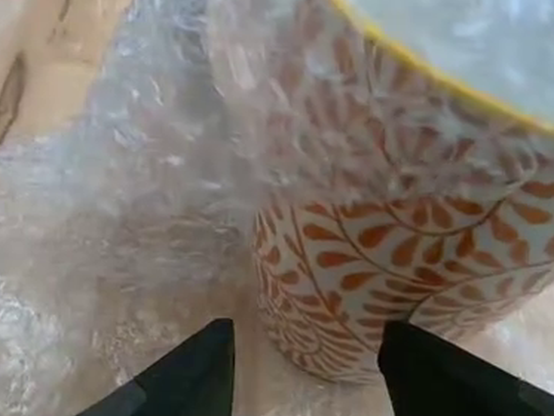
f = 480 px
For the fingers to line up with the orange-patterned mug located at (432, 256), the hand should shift 1.8 cm right.
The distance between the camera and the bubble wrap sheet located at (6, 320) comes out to 14.1 cm.
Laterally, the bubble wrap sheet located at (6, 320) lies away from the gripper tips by 8.8 cm left.
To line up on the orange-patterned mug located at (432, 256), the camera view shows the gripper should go up.
